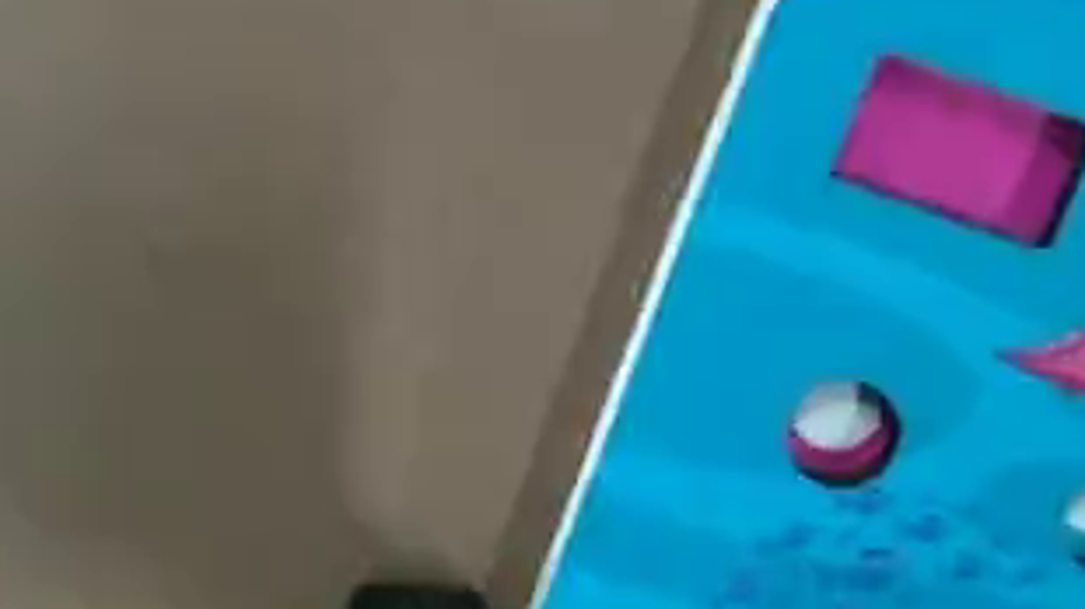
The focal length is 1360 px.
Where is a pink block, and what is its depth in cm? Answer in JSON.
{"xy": [978, 155], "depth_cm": 14.7}
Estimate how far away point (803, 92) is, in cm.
14.4
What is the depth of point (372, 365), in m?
0.157
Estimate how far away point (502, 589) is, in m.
0.163
